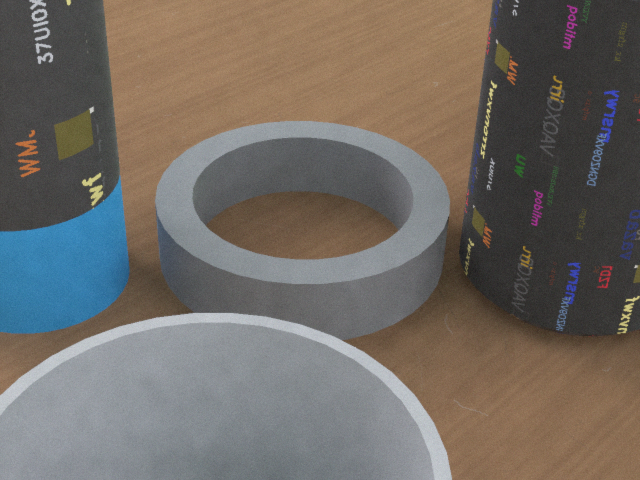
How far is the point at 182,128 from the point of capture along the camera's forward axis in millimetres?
437

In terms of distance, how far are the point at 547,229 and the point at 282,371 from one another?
12.9cm

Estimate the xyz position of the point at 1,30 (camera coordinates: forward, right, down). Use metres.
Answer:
(0.269, -0.083, -0.055)

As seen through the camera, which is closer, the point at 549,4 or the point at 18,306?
the point at 549,4

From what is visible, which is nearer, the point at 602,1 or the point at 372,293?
the point at 602,1

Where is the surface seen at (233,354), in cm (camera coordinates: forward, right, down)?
(21.1, -1.8, 2.3)

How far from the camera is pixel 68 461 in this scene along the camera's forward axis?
0.671 ft

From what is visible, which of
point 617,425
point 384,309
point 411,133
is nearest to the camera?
point 617,425

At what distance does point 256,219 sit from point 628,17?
164 mm

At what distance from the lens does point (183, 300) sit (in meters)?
0.34

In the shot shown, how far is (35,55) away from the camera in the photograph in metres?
0.28

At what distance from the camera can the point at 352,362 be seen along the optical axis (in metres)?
0.20

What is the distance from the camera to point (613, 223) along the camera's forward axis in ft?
0.99

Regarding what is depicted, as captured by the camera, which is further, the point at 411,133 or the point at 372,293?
the point at 411,133

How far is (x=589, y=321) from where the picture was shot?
32.4cm

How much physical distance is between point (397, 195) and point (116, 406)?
0.614 feet

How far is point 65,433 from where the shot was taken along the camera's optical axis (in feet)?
0.66

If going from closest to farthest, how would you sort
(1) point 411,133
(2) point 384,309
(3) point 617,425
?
(3) point 617,425 → (2) point 384,309 → (1) point 411,133

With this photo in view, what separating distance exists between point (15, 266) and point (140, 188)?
0.305ft

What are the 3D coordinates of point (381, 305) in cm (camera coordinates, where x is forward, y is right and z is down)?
(32.9, 2.0, 2.1)

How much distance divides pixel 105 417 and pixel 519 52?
0.515ft

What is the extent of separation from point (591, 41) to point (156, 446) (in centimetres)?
15.4

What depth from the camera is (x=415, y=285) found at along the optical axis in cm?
33.6
